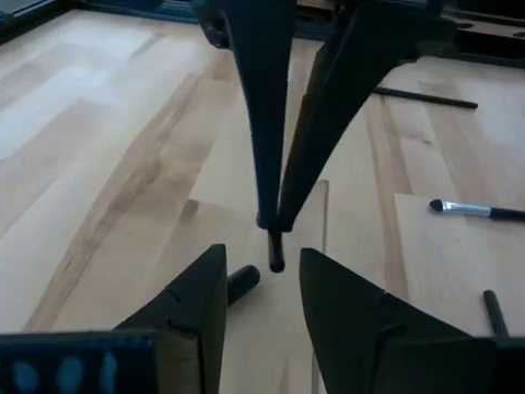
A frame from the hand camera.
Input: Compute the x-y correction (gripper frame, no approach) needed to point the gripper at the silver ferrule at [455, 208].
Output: 13 centimeters to the right / 3 centimeters down.
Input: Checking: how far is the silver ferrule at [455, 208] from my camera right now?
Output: Around 23 centimeters.
